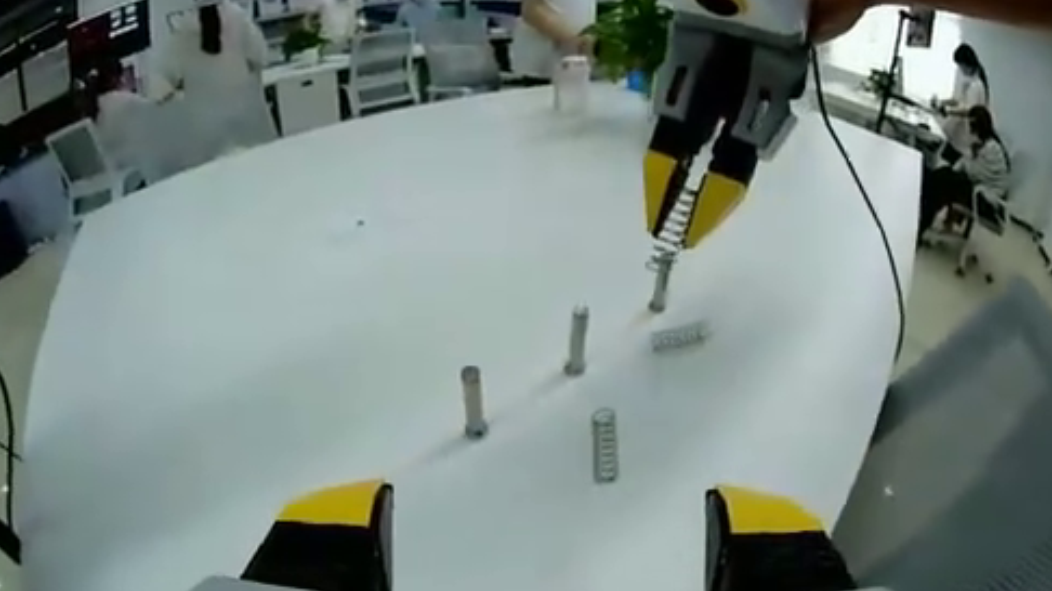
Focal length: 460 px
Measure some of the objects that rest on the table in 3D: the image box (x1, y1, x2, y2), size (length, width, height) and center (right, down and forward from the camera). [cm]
- metal bolt: [461, 366, 487, 439]; [1.2, 0.8, 5.8]; [-3.3, 7.2, 28.2] cm

